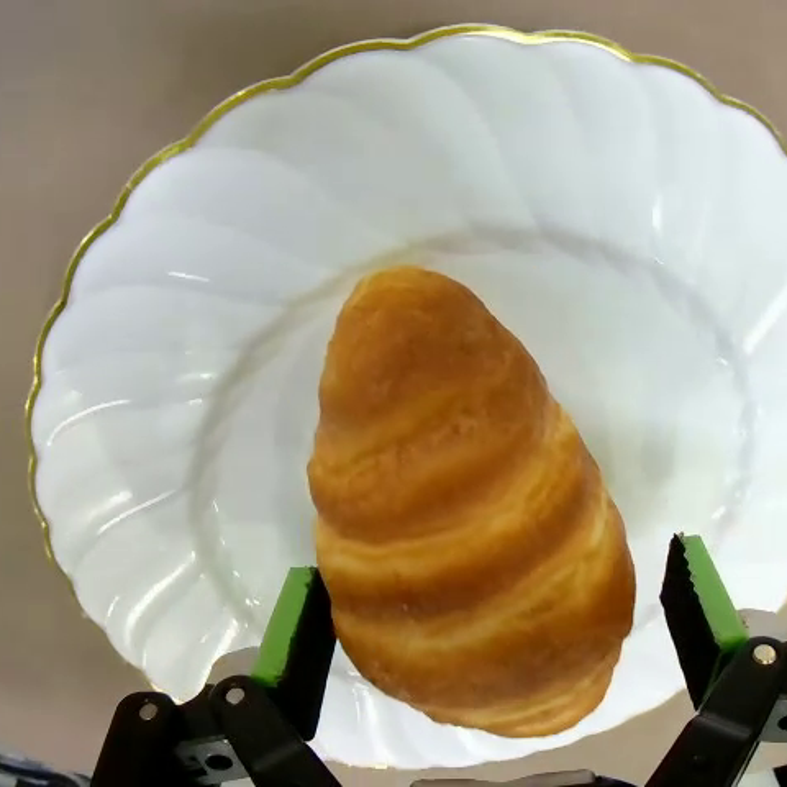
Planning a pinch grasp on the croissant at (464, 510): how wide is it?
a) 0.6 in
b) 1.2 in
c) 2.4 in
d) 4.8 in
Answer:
c
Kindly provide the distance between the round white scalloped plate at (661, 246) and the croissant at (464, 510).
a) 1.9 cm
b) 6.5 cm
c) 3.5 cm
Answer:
b
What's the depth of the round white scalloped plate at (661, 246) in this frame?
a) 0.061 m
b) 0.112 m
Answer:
b
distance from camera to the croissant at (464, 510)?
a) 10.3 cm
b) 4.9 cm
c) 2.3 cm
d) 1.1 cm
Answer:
a
